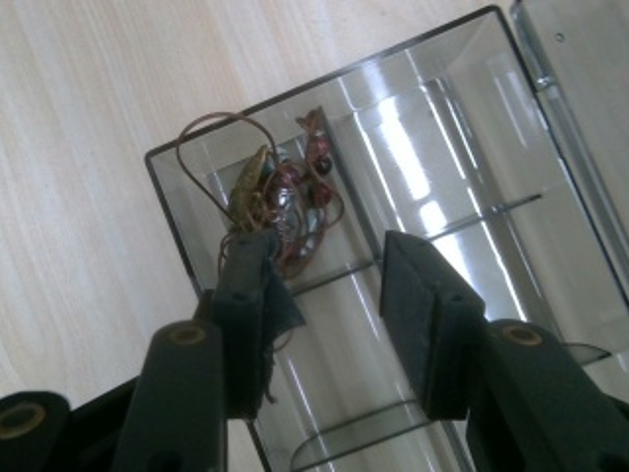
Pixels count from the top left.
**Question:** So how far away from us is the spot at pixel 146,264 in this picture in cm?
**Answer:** Around 18.2 centimetres.

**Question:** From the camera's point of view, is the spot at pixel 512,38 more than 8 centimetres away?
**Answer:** Yes.

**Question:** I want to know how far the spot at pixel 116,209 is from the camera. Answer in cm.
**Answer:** Around 18.3 centimetres.

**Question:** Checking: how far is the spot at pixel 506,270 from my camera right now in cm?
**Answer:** Around 18.1 centimetres.

